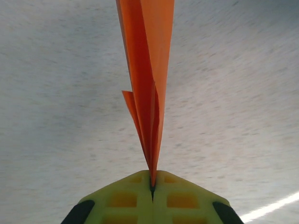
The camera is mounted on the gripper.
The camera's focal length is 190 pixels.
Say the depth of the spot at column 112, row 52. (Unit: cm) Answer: Roughly 31.9 centimetres.
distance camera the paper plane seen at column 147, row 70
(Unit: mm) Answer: Maybe 98 millimetres.
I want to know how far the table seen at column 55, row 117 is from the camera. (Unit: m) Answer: Estimated at 0.321 metres.
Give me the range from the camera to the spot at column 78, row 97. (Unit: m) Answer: Close to 0.318 metres.
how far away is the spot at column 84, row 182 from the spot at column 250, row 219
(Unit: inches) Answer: About 9.8 inches, straight-line.
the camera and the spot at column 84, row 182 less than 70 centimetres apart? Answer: Yes.
